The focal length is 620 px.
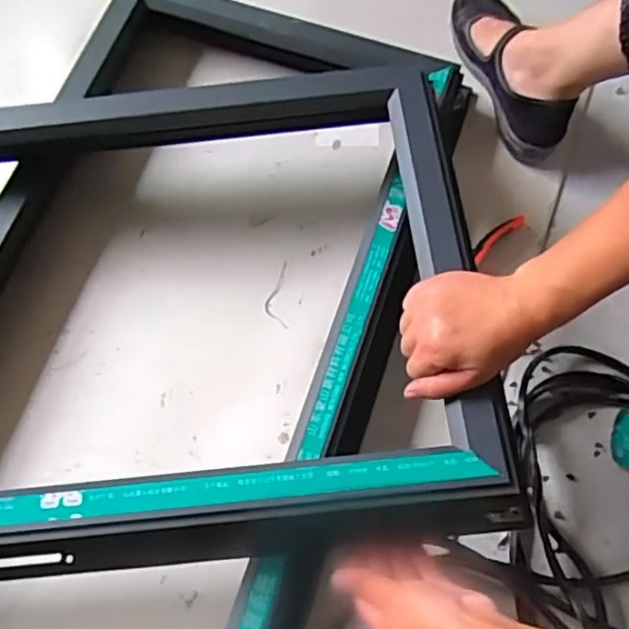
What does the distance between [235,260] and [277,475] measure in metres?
0.315

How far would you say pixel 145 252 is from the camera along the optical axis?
72.2 cm

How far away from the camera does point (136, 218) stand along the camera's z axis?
747 millimetres

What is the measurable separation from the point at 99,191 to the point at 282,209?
0.217m

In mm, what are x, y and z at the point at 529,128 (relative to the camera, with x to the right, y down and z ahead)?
(248, -215, 757)

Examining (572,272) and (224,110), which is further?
(224,110)

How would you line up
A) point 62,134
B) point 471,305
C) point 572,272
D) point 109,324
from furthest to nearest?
1. point 109,324
2. point 62,134
3. point 471,305
4. point 572,272

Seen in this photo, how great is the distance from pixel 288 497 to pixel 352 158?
0.474 m

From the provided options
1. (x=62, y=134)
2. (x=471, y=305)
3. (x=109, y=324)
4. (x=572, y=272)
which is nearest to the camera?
(x=572, y=272)

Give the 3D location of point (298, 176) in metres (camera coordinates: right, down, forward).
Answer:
(-0.023, -0.170, 0.785)

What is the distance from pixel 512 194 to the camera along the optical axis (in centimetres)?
79.2

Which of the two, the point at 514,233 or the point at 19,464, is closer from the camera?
the point at 19,464

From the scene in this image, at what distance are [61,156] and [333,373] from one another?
1.284 feet

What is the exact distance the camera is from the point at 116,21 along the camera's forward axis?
0.790 m

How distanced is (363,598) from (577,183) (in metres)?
0.573

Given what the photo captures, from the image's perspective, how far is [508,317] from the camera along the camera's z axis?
1.575 feet

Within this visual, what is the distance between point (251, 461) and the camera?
63.4cm

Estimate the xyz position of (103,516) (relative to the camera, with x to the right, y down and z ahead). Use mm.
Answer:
(-166, 158, 468)

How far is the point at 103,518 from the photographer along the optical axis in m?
0.468

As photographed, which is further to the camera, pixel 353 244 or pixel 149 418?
pixel 353 244

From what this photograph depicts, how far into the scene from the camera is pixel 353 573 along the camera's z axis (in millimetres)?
505

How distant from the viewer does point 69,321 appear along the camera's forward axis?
69.2cm

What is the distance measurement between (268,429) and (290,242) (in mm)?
224
